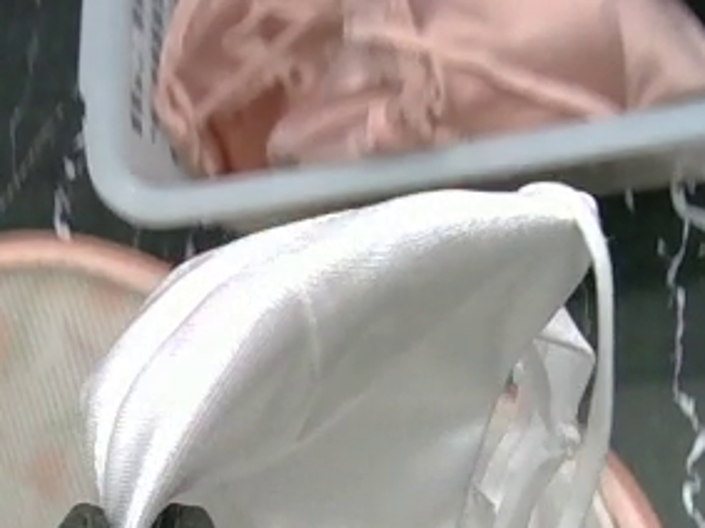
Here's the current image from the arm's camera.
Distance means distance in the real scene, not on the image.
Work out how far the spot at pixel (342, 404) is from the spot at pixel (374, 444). about 1.5 centimetres
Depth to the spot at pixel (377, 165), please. about 38.1 centimetres
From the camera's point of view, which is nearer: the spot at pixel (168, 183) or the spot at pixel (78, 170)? the spot at pixel (168, 183)
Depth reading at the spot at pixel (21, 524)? about 42.3 centimetres
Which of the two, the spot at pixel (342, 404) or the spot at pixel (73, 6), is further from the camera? the spot at pixel (73, 6)
